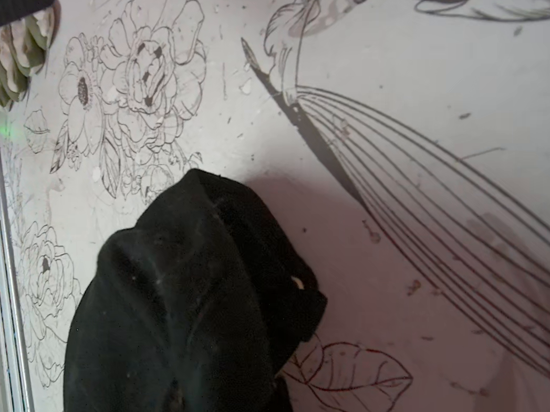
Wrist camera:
distance from camera to the point at [394, 122], in cm?
I'd say 14.5 cm.
Please report the distance between the lens and the point at [427, 178]. In cm, please.
It's about 14.0 cm away.
What's the 3D distance the point at [427, 178] to the point at [402, 256], in cm?
2.8 cm or so.
How far does the camera sit from the point at [402, 256], in cm?
14.4 cm from the camera.
Report the point-to-point distance between the point at [394, 122] and the point at [74, 241]. In cm, please.
My estimate is 24.7 cm.
How far would I have to move to get from the point at [361, 181] to the point at [209, 77] in a straight line, in cm?
Around 9.8 cm, point to point.
how far away is the point at [209, 77] from the camera in this shot
In cm, please.
It's roughly 19.0 cm from the lens.
